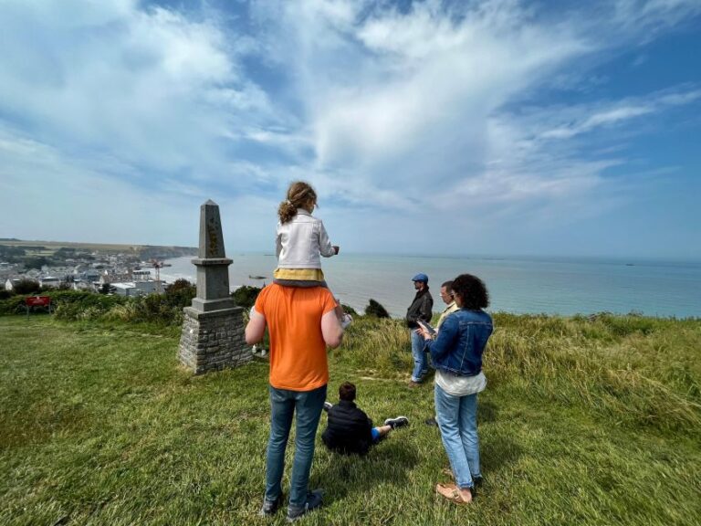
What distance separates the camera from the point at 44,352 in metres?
8.03

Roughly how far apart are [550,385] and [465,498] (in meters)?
3.85

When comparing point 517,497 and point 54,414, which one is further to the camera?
point 54,414

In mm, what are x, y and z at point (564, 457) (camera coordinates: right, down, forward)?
(2315, 2108, 3084)

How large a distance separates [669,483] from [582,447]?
0.74m

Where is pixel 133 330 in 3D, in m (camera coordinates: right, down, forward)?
(-8.42, 2.60, 11.07)

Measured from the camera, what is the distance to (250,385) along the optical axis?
5723 mm

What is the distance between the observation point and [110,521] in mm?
2309

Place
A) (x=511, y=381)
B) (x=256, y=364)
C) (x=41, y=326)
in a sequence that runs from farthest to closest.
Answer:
(x=41, y=326) > (x=256, y=364) > (x=511, y=381)

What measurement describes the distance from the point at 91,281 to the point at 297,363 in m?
41.8

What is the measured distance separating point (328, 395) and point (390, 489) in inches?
123

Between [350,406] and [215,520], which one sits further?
[350,406]

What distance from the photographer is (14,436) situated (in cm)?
373

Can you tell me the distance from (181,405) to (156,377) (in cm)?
179

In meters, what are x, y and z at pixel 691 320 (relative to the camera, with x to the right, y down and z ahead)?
(16.58, 2.77, 13.87)

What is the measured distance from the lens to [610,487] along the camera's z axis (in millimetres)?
2594

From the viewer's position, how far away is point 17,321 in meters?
14.2

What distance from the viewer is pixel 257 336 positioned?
218 centimetres

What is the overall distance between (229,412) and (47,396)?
11.5 ft

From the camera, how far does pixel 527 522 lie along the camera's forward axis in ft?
7.34

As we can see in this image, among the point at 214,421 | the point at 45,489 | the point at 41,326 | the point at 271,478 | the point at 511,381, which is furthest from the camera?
the point at 41,326

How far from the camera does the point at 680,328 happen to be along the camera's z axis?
35.9 ft
